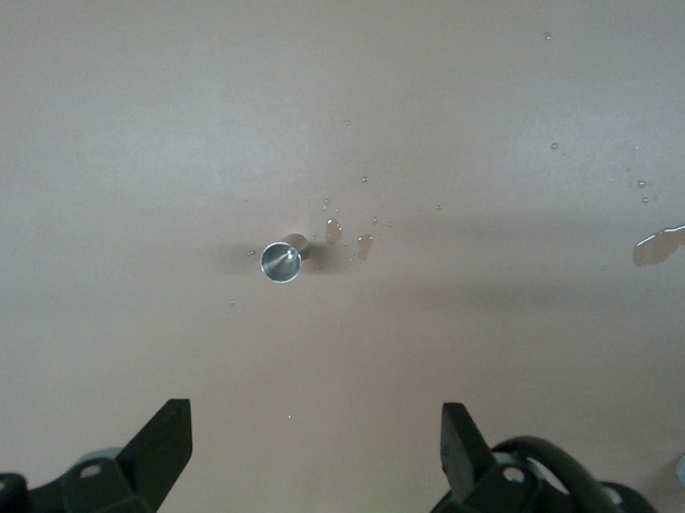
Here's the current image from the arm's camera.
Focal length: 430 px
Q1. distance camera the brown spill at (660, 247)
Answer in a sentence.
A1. The brown spill at (660, 247) lies at roughly 599 mm from the camera.

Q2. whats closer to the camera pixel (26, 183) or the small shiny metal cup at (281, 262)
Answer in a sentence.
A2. Of the small shiny metal cup at (281, 262) and pixel (26, 183), the one nearer the lens is the small shiny metal cup at (281, 262).

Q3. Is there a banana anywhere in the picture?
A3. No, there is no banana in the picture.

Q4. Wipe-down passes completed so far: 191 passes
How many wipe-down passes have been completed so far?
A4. 191 passes

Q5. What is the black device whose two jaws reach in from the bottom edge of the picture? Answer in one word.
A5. Gripper

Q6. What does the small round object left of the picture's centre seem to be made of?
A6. Shiny metal

